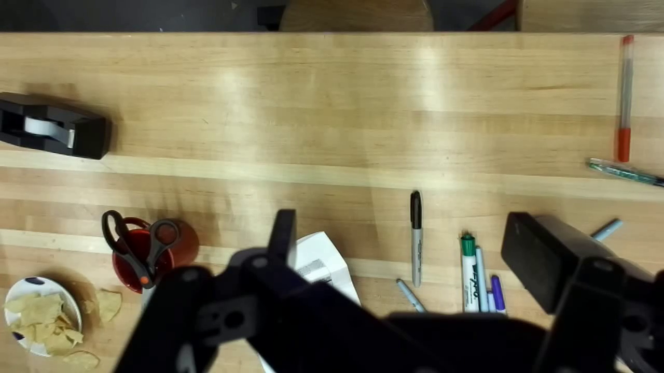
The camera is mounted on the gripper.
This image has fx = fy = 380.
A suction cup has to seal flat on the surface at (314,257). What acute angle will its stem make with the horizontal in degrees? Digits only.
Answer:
59
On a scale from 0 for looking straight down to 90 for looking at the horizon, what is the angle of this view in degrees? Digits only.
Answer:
11
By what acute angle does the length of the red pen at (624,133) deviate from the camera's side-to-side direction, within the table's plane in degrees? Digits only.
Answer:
88
